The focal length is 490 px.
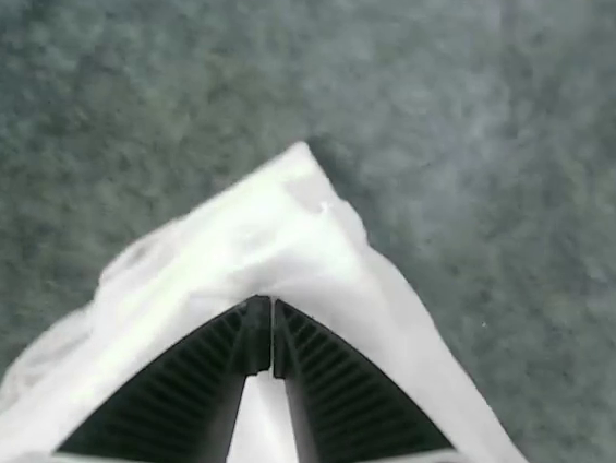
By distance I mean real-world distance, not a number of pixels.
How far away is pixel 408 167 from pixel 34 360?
0.383 ft

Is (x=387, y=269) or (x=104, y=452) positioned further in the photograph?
(x=387, y=269)

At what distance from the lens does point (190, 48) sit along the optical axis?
0.12 m

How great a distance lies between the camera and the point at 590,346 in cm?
15.1

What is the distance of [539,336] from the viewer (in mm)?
148

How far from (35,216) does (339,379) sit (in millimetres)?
88

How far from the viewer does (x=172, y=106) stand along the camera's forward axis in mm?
120

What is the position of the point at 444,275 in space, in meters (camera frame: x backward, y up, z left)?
(-0.140, -0.013, -0.039)

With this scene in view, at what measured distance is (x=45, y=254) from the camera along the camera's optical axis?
13.1 cm

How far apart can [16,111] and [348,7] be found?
0.272 ft

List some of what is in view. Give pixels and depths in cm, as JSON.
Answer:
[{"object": "white shirt", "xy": [274, 225], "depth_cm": 12.4}]

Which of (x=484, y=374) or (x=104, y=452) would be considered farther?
(x=484, y=374)

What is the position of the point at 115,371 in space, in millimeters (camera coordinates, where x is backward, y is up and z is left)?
(-134, -38, 53)

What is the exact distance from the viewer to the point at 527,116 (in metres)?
0.12

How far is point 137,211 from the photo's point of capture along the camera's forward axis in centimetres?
12.8

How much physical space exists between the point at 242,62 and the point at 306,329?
6.6 cm

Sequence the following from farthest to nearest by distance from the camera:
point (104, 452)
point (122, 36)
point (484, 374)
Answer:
point (484, 374)
point (122, 36)
point (104, 452)

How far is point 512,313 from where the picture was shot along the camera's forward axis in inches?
5.72
